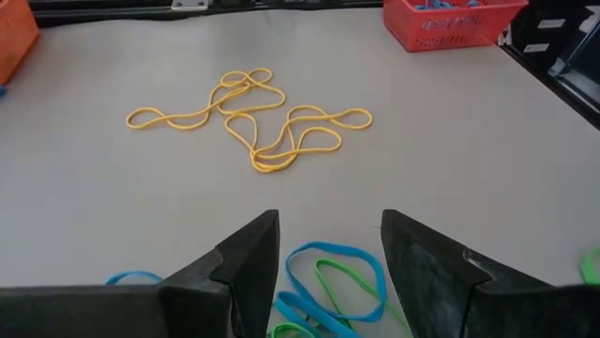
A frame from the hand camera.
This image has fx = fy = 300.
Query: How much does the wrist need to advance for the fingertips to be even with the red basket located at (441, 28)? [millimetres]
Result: 314 millimeters.
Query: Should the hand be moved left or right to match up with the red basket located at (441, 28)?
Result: Right.
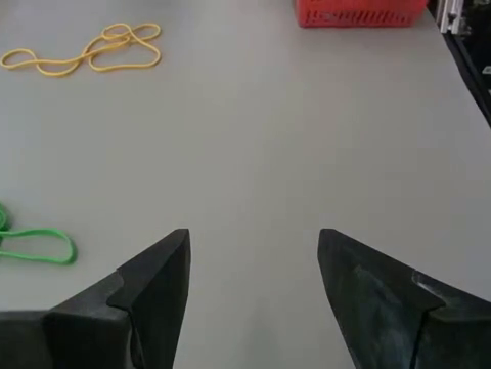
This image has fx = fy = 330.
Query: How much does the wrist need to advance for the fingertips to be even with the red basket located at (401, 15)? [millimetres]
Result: 290 millimeters.
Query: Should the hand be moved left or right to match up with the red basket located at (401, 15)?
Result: Right.
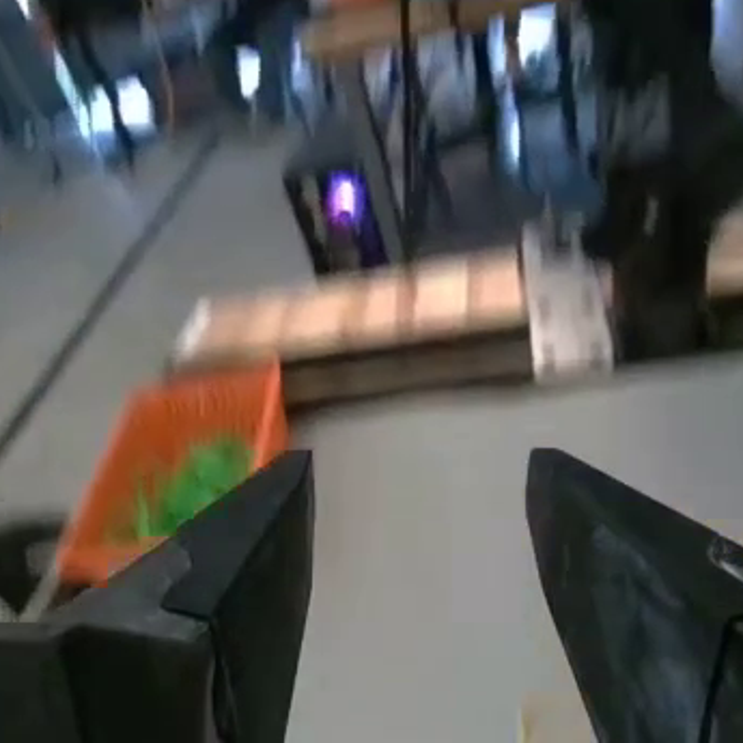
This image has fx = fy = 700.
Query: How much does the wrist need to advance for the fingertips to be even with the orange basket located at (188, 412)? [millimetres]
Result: 358 millimeters.
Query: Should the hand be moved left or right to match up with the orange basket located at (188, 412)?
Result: Left.
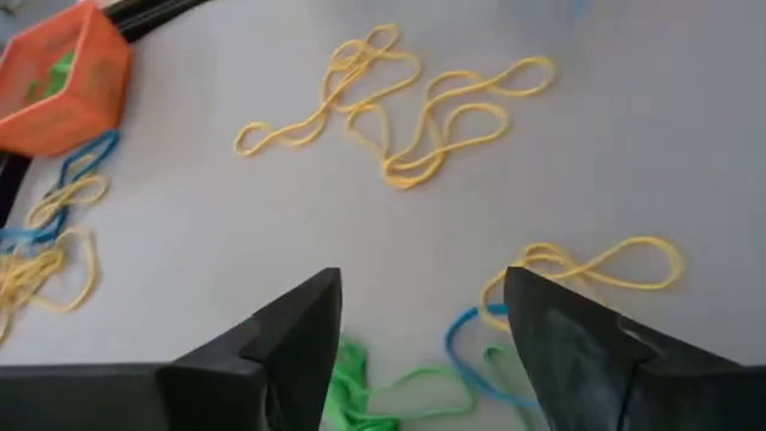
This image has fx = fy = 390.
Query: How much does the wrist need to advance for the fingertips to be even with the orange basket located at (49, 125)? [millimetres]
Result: 260 millimeters.
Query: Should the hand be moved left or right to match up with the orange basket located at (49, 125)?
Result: Left.
